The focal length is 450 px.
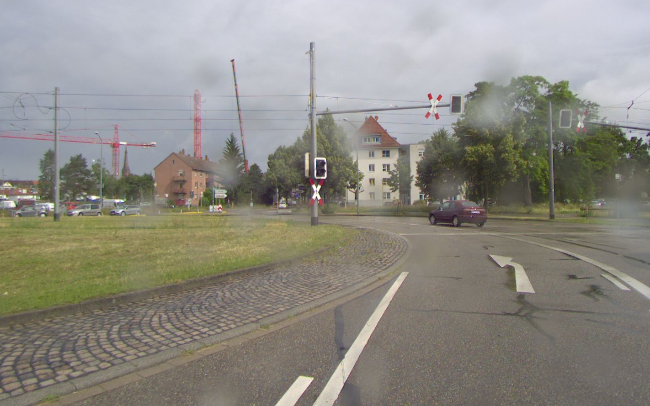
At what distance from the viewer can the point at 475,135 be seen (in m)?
40.0

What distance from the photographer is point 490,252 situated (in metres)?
11.5

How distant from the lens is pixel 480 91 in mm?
40875

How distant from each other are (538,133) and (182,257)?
4007 cm

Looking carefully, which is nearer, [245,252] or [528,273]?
[528,273]

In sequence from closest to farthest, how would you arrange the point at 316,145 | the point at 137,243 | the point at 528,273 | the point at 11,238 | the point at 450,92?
1. the point at 528,273
2. the point at 137,243
3. the point at 11,238
4. the point at 450,92
5. the point at 316,145

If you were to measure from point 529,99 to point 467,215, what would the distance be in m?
25.5

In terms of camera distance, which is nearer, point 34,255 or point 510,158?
point 34,255

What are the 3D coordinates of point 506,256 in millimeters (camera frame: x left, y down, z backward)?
(-4244, 1196, -10750)

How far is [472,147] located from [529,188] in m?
20.7

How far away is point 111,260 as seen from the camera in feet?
28.3

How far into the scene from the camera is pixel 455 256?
10833 mm

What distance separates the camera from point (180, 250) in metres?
10.1

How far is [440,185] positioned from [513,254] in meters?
43.5

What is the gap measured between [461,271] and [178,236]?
25.6 ft

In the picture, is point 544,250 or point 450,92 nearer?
point 544,250

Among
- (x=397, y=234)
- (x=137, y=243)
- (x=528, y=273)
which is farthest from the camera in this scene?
(x=397, y=234)

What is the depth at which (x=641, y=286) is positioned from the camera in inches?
293

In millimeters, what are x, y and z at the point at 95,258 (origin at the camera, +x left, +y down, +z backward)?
(4489, 1037, -8700)

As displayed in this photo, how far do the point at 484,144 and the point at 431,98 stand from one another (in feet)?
56.3

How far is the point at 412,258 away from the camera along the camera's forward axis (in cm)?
1044

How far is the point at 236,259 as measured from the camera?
8280 mm

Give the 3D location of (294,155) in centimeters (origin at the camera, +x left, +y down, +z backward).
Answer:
(374, -545, -5370)
